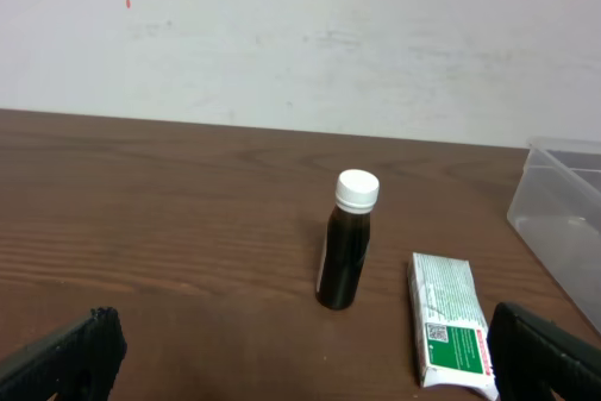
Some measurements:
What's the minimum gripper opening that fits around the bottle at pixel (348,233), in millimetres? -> 32 mm
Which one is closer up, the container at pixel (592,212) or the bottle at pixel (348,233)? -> the bottle
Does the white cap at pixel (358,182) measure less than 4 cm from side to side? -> yes
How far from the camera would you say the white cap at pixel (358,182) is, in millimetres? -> 271 mm
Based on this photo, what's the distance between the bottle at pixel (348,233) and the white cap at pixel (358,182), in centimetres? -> 3.9 cm
